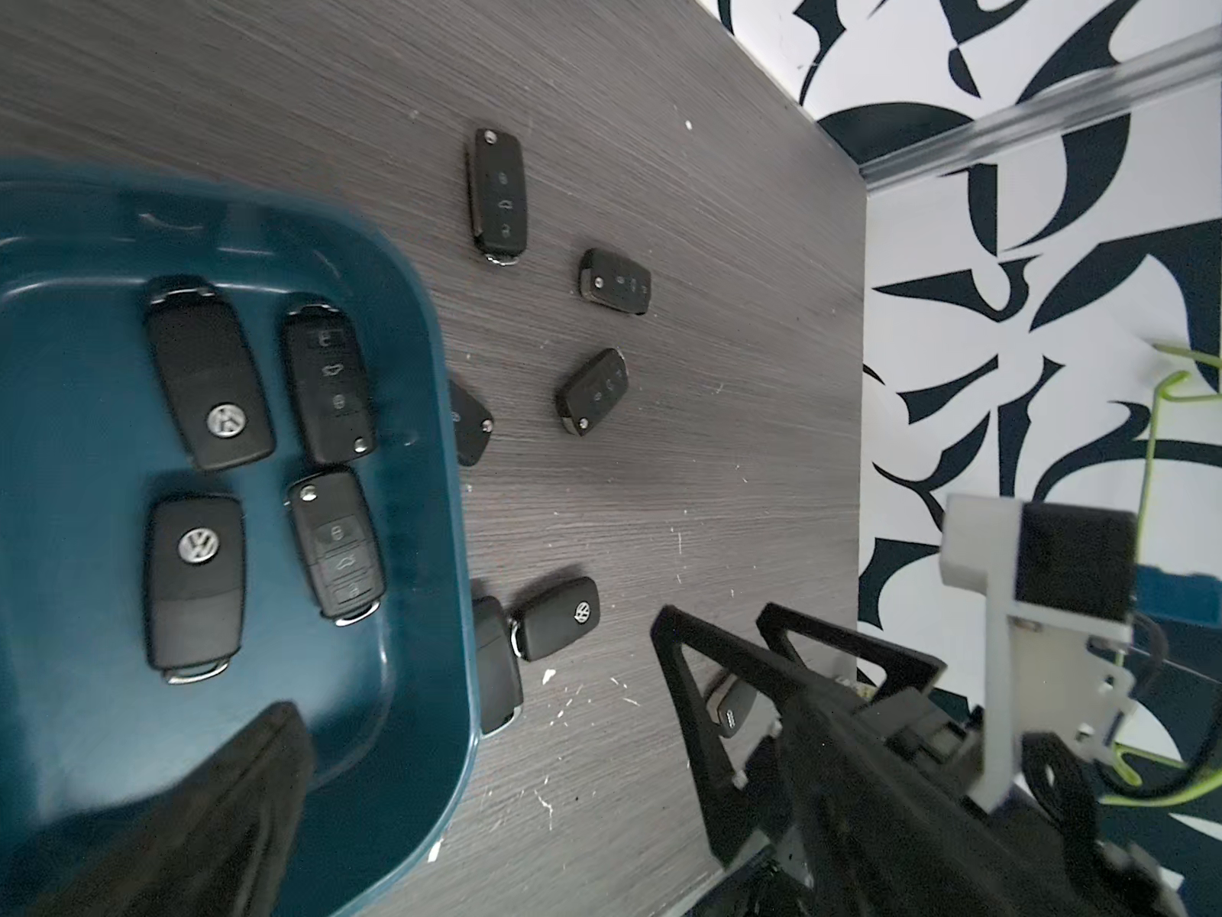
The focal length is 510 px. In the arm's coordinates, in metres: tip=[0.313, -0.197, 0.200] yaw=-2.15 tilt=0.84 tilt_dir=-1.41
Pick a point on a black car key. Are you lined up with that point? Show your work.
Black car key: pixel (198, 341)
Going straight down, the gripper lands at: (286, 581)
Offset right in the image ~ -0.038 m
Offset up in the image ~ 0.093 m
Image right, in the arm's axes = (cos(yaw), sin(yaw)) = (cos(-2.15), sin(-2.15)) = (-0.547, -0.837)
Image up, in the arm's axes = (-sin(yaw), cos(yaw)) = (0.837, -0.547)
Move = offset right * image right + offset up * image up = -0.038 * (-0.547, -0.837) + 0.093 * (0.837, -0.547) = (0.099, -0.019) m
New position = tip + move = (0.313, -0.197) + (0.099, -0.019) = (0.412, -0.216) m
Distance to move = sqrt(0.099**2 + (-0.019)**2) = 0.101 m
Lined up (within 0.02 m)? 0.101 >= 0.02, so no
